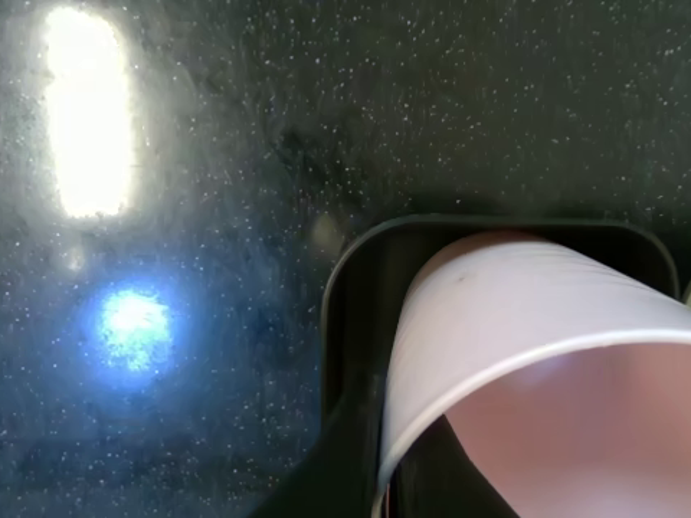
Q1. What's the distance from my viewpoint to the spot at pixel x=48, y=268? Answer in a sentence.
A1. The camera is 5.3 inches from the spot at pixel x=48, y=268.

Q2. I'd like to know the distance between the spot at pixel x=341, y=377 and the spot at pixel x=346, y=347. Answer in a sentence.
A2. It's about 0.4 inches.

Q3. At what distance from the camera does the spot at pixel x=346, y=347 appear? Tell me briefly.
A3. Roughly 5.9 inches from the viewpoint.

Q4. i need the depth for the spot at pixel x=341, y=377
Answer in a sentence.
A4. I'd estimate 5.9 inches.

